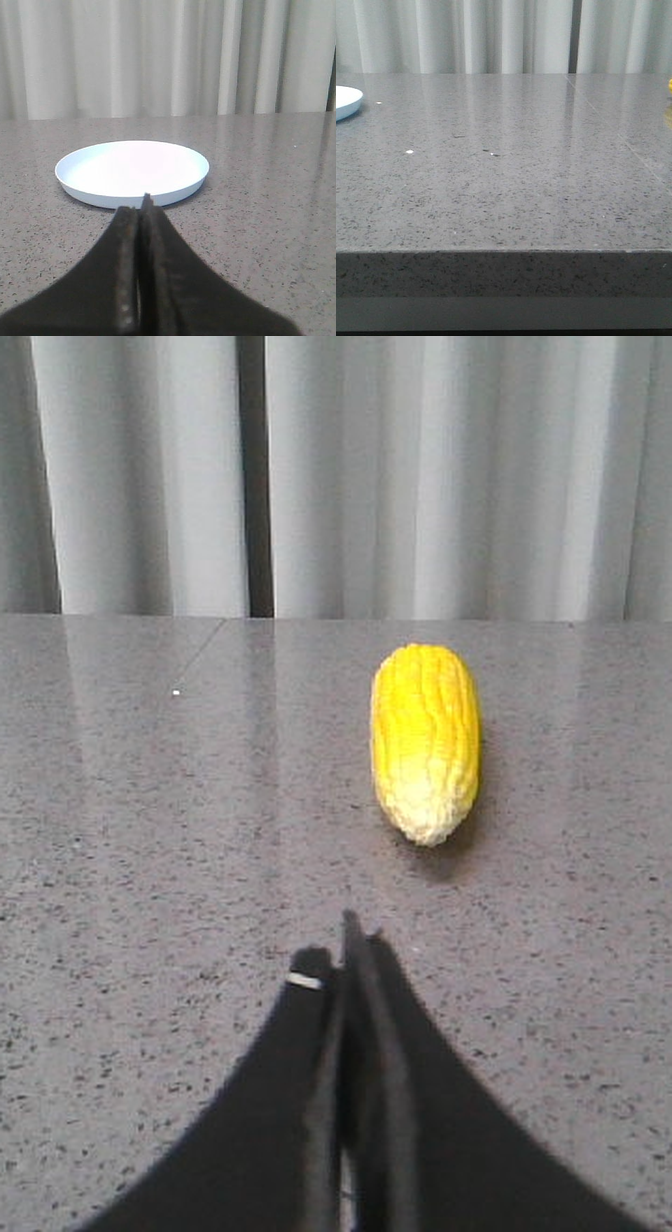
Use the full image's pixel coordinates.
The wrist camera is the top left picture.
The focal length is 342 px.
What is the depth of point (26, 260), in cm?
27.4
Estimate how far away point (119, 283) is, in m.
0.071
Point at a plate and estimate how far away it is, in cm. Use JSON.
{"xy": [131, 172], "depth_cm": 44.4}
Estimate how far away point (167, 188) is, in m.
0.395
